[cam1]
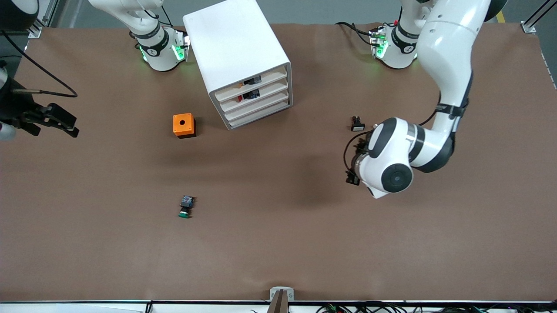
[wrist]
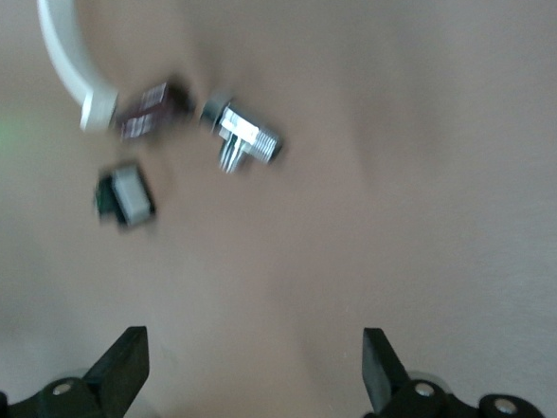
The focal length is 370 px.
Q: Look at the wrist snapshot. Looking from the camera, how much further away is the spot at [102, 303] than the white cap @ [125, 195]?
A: 0.105 m
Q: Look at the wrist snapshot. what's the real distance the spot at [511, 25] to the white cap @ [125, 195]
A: 0.283 m
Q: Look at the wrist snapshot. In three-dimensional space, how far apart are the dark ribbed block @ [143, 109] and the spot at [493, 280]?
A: 0.261 m
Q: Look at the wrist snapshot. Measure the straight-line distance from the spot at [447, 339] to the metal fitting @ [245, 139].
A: 0.191 m
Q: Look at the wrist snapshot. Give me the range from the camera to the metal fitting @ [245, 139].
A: 0.245 m
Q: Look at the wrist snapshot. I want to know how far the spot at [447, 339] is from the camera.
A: 0.246 m
